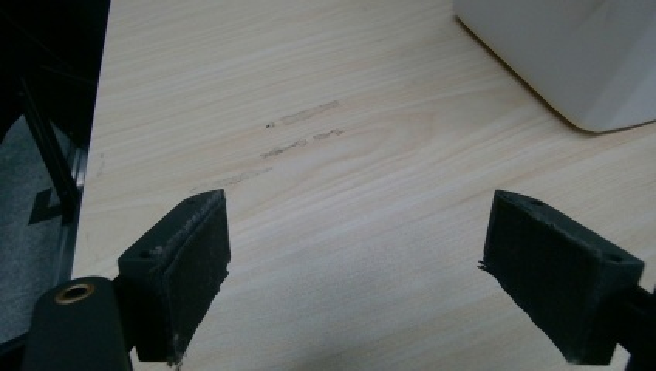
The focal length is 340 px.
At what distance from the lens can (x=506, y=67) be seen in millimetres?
229

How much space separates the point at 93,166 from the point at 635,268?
0.263 m

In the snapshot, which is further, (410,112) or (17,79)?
(17,79)

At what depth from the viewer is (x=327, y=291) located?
155mm

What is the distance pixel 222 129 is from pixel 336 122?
77 millimetres

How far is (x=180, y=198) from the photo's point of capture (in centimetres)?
19.5

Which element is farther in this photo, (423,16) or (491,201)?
(423,16)

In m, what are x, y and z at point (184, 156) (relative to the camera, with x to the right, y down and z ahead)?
(-0.091, -0.018, 0.214)

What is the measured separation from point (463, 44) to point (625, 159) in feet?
0.427

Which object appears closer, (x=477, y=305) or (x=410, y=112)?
(x=477, y=305)

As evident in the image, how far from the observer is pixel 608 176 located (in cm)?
17.2

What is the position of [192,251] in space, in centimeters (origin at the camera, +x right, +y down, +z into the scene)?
(-3.1, 1.5, 7.6)

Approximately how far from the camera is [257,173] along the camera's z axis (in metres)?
0.200

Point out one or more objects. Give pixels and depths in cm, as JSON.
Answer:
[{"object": "white box", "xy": [571, 53], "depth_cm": 17.6}]

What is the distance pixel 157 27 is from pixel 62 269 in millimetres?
905

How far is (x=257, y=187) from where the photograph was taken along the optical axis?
0.194 metres

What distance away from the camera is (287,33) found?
0.284 m

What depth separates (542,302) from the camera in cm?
7.9
